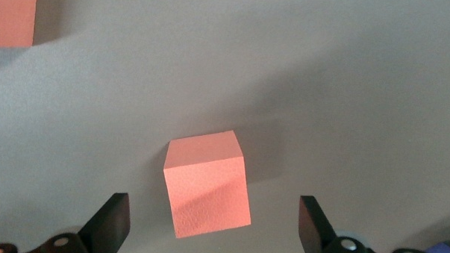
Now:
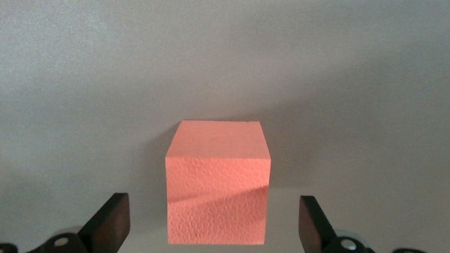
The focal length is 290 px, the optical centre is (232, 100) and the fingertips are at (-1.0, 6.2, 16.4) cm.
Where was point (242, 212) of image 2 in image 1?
[229, 201]
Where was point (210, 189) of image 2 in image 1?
[201, 188]
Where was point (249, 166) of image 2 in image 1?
[227, 164]
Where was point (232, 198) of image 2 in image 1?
[219, 191]
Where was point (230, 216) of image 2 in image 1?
[221, 206]
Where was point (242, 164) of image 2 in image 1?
[222, 164]
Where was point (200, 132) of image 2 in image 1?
[187, 146]
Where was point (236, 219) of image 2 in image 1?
[225, 208]
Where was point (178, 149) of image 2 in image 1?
[172, 162]
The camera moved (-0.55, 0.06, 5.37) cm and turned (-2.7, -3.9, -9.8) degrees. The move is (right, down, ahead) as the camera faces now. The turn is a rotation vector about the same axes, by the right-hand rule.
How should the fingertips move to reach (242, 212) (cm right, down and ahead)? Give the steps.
Match in image 1: (229, 201)
Lens distortion: small
With the camera's turn undone = (229, 201) rotated by (2.7, 3.9, 9.8) degrees = (233, 186)
Parallax in y = 186 - 212 = -26 px
Pixels from centre = 186 - 100 = 86 px
Depth = (focal length * move down - pixels from centre * move ahead) / parallax = (290 * 0.06 - 86 * 5.37) / (-26) = (17.4 - 461.82) / (-26) = -444.42 / (-26) = 17.1 cm
Right of the camera = (x - centre x) * depth / focal length = (242 - 232) * 17.1 / 290 = 0.6 cm
Down from the camera = (y - centre y) * depth / focal length = (212 - 100) * 17.1 / 290 = 6.6 cm
From the fingertips = (right, down, depth) - fingertips = (0.6, 6.6, 17.1) - (-1.0, 6.2, 16.4) = (1.6, 0.4, 0.7) cm
If I closed now, would that point be between the fingertips? maybe
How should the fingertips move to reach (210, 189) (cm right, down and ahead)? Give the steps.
Match in image 1: (201, 188)
Lens distortion: small
With the camera's turn undone = (201, 188) rotated by (2.7, 3.9, 9.8) degrees = (208, 168)
Parallax in y = 168 - 189 = -21 px
Pixels from centre = 168 - 100 = 68 px
Depth = (focal length * move down - pixels from centre * move ahead) / parallax = (290 * 0.06 - 68 * 5.37) / (-21) = (17.4 - 365.16) / (-21) = -347.76 / (-21) = 16.6 cm
Right of the camera = (x - centre x) * depth / focal length = (210 - 232) * 16.6 / 290 = -1.3 cm
Down from the camera = (y - centre y) * depth / focal length = (189 - 100) * 16.6 / 290 = 5.1 cm
From the fingertips = (right, down, depth) - fingertips = (-1.3, 5.1, 16.6) - (-1.0, 6.2, 16.4) = (-0.3, -1.1, 0.2) cm
If I closed now, would that point be between the fingertips? maybe
